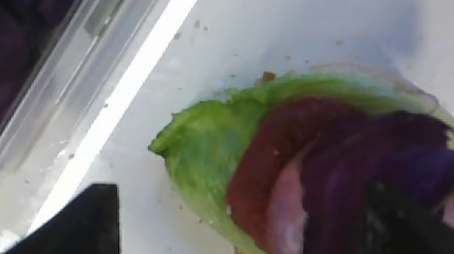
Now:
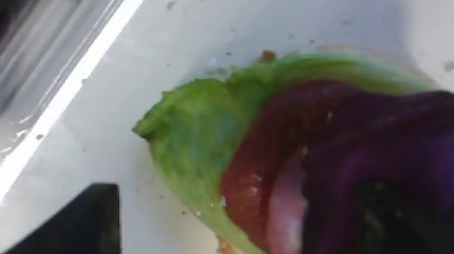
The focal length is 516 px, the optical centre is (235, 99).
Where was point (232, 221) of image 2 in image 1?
[239, 228]
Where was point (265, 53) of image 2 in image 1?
[265, 74]
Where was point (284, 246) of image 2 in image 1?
[283, 249]
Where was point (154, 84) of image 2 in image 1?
[167, 107]
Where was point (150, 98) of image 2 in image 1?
[163, 119]
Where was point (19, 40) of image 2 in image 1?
[43, 77]
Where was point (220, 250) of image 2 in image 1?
out of view
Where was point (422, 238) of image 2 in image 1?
on the gripper
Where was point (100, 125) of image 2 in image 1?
[123, 145]
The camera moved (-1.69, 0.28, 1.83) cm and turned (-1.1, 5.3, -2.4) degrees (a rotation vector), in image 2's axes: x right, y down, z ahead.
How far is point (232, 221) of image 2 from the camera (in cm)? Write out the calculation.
Same point in image 1: (239, 228)
Lens distortion: small
Without the rotation = (239, 228) rotated by (1.1, -5.3, 2.4) degrees = (186, 217)
Disparity in x = 186 − 232 = -46 px
Pixels from centre = 186 − 235 = -49 px
Depth = (focal length × move right − pixels from centre × move ahead) / disparity = (516 × (-1.69) − (-49) × 1.83) / (-46) = (-872.04 − (-89.67)) / (-46) = -782.37 / (-46) = 17.0 cm
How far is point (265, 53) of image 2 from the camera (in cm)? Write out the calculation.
Same point in image 1: (265, 74)
Lens distortion: small
Without the rotation = (265, 74) rotated by (1.1, -5.3, 2.4) degrees = (218, 64)
Disparity in x = 218 − 265 = -47 px
Pixels from centre = 218 − 235 = -17 px
Depth = (focal length × move right − pixels from centre × move ahead) / disparity = (516 × (-1.69) − (-17) × 1.83) / (-47) = (-872.04 − (-31.11)) / (-47) = -840.93 / (-47) = 17.9 cm
